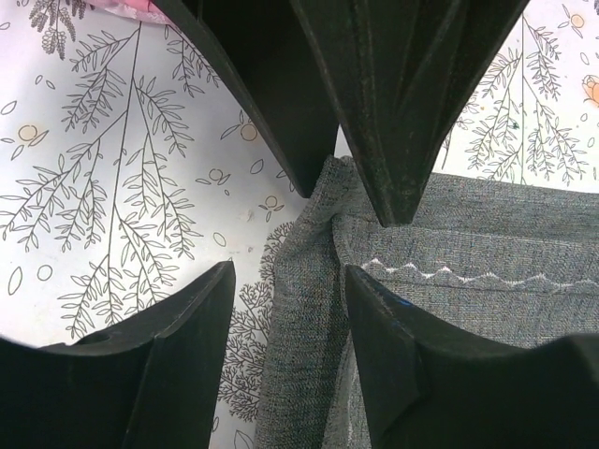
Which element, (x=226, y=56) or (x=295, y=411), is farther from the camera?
(x=295, y=411)

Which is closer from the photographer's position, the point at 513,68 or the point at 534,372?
the point at 534,372

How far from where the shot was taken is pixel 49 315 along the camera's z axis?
14.8cm

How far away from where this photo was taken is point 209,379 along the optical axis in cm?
10.7

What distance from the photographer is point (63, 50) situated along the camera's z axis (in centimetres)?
16.8

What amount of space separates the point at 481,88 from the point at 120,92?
0.625 ft

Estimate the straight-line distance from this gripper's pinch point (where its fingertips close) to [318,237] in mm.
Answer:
23

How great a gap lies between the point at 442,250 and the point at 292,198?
7.4 cm

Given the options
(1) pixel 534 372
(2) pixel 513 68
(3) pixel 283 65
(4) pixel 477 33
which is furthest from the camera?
(2) pixel 513 68

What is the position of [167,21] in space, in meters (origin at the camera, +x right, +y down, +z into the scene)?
(-0.061, -0.100, 0.176)

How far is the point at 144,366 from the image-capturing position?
61 millimetres

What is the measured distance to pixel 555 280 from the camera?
17.6 cm

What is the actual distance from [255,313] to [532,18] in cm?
23.9

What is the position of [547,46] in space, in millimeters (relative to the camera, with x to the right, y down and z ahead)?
(153, -109, 218)

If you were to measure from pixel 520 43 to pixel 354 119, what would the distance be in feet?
0.630

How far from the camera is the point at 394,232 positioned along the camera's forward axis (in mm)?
169

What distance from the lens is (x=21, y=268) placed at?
149 millimetres

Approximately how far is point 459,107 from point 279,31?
0.059m

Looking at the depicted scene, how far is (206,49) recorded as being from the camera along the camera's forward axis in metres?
0.109

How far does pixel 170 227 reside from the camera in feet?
0.533

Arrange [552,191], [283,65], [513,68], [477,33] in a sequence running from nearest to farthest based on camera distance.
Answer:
1. [477,33]
2. [283,65]
3. [552,191]
4. [513,68]

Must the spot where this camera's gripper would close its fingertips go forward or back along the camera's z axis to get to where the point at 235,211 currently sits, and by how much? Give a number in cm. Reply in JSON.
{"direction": "forward", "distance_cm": 1.9}

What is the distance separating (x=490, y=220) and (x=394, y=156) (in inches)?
3.94

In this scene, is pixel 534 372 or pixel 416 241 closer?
pixel 534 372

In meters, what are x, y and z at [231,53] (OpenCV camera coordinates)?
(-0.018, -0.051, 0.106)

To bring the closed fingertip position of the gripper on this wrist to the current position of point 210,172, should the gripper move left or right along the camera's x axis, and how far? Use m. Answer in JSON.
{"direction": "left", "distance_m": 0.037}

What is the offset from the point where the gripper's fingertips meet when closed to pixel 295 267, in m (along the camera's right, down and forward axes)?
(0.003, -0.001, 0.011)
